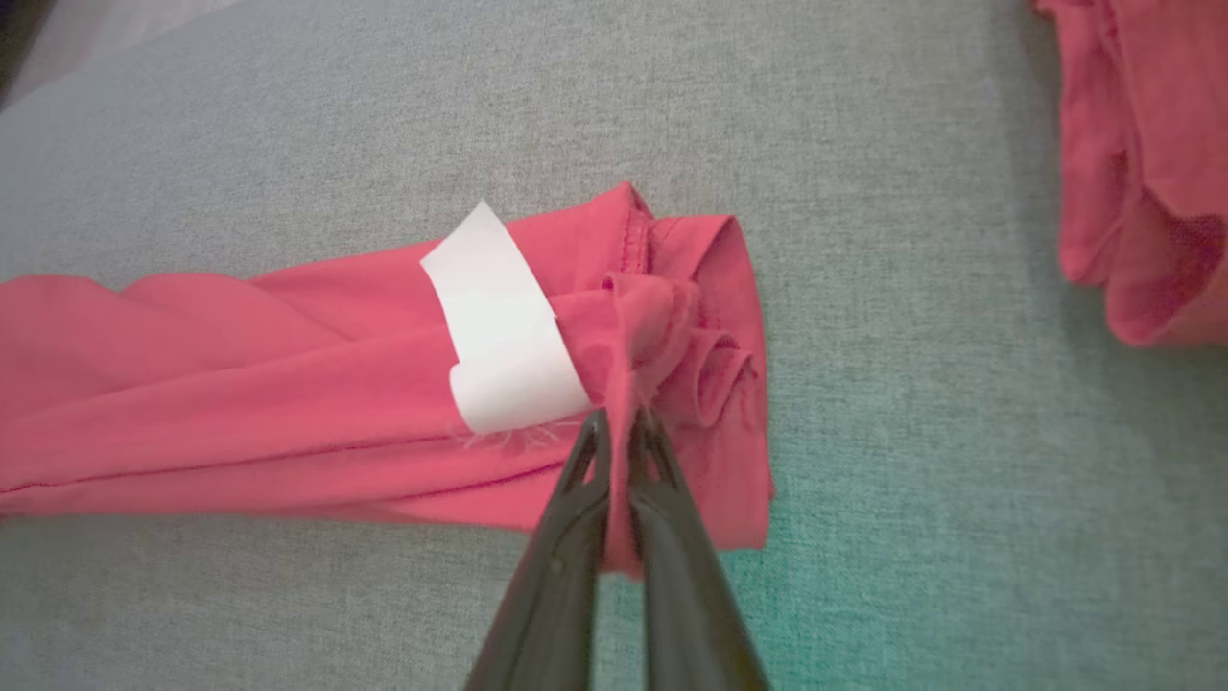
the label width (real): 26 millimeters
